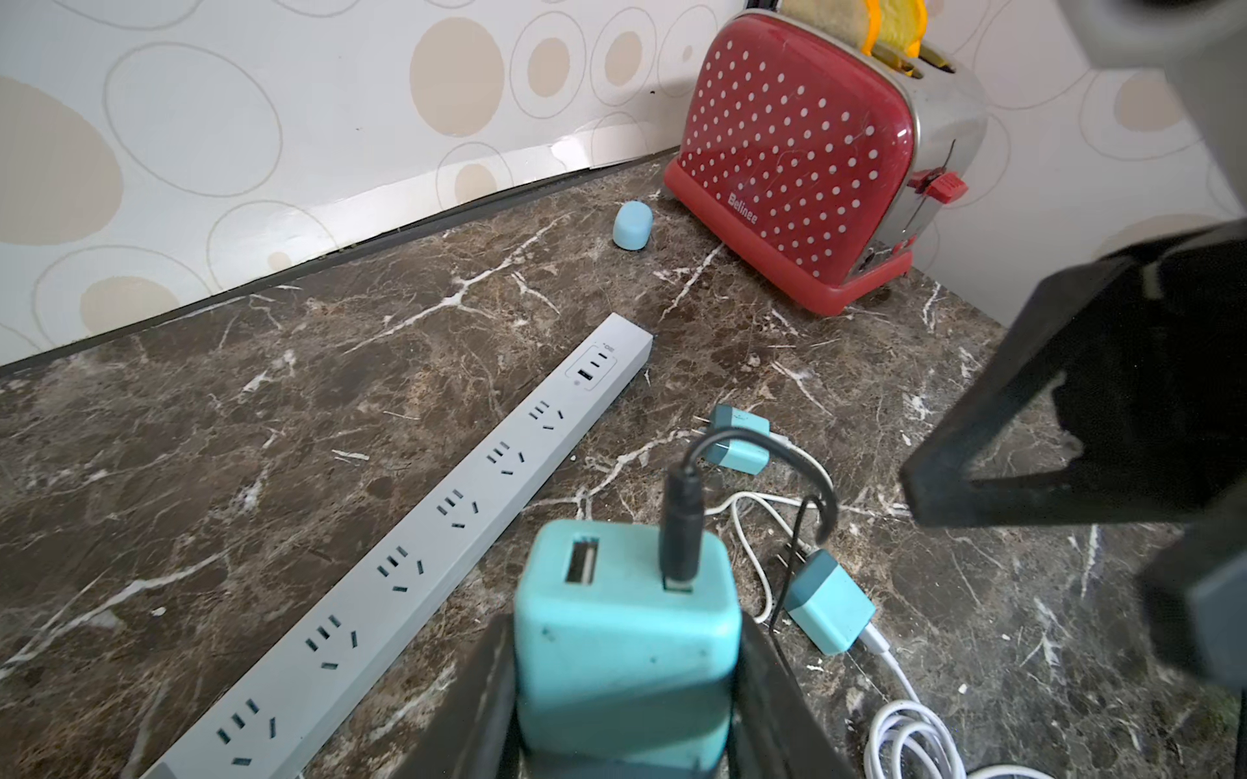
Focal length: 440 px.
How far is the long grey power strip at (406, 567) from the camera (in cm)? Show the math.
Physical size ≈ 4.9 cm
Opposite edges: (379, 540), (441, 603)
Size in pixels = sqrt((441 - 379)^2 + (603 - 540)^2) = 88 px
Depth = focal length * physical size / size in pixels = 440 * 4.9 / 88 = 24.5 cm
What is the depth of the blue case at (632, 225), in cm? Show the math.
Physical size ≈ 5.4 cm
Opposite edges: (627, 249), (639, 201)
Size in pixels = sqrt((639 - 627)^2 + (249 - 201)^2) = 49 px
Depth = focal length * physical size / size in pixels = 440 * 5.4 / 49 = 48.5 cm
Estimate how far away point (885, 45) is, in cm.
37.4
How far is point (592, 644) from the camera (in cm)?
7.4
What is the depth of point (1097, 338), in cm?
11.0
